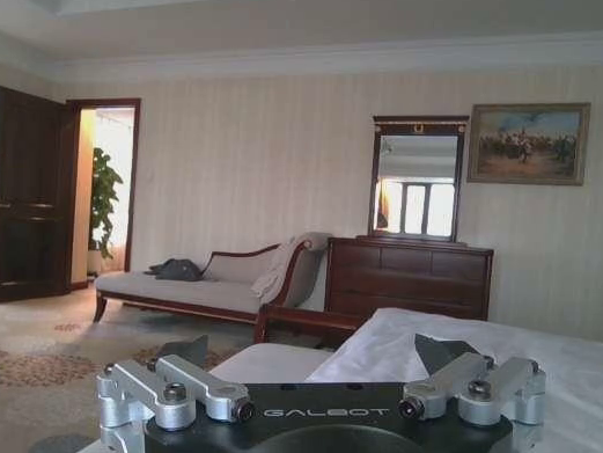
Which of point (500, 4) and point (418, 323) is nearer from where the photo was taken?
point (418, 323)

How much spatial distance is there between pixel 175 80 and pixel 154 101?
11.13 inches

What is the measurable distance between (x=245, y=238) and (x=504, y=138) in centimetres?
221.2

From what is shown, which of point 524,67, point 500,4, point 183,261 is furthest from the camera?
point 183,261

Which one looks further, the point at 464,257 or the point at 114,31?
the point at 114,31

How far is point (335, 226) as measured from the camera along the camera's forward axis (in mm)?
3805

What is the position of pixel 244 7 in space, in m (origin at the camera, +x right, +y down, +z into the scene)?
(-0.399, -1.528, 3.203)

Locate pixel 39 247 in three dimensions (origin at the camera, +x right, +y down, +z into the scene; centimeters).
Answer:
(-257.6, 20.5, 438.5)

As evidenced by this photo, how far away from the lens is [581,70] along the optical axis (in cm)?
332.9

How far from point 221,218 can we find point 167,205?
22.50 inches

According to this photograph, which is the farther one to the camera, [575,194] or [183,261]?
[183,261]

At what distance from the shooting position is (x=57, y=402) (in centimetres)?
210.6

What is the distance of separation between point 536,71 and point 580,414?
10.372ft

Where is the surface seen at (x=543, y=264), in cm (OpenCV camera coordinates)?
(176.5, 28.1, 336.8)

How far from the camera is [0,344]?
9.278 ft

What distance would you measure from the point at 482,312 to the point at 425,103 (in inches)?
65.01

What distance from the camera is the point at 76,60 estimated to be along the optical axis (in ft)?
14.827

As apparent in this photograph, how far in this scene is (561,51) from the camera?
336.2cm

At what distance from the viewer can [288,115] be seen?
3930 mm

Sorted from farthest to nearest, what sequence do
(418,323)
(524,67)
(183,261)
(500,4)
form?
(183,261) > (524,67) > (500,4) > (418,323)

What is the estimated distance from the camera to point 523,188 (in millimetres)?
3418

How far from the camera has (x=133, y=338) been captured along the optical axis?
3241mm

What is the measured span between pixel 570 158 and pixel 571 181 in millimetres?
167
